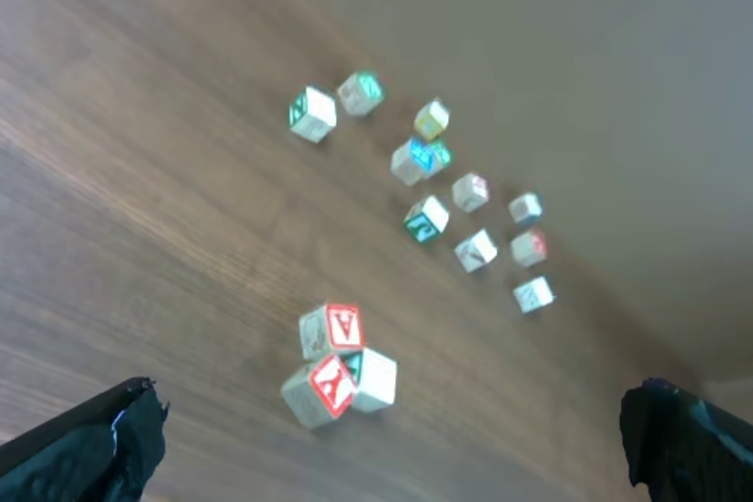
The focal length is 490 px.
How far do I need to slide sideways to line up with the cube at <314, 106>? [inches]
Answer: 2.9 in left
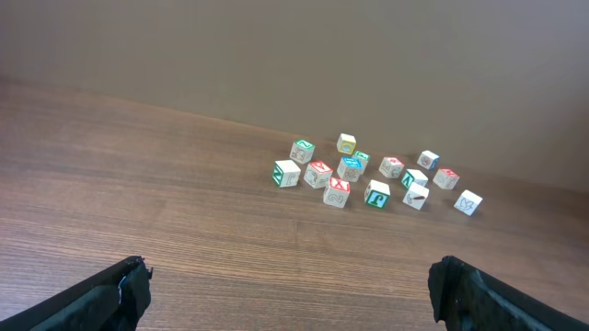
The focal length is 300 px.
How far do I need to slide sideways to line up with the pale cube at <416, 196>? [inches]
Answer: 7.7 in right
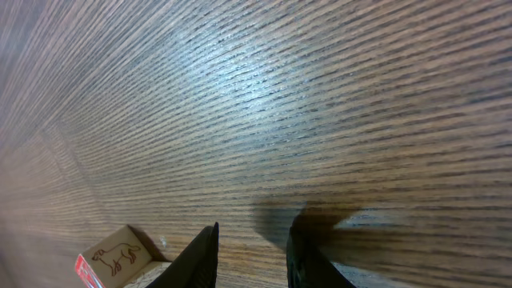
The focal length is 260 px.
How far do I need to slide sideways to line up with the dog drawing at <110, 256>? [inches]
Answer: 3.3 in left
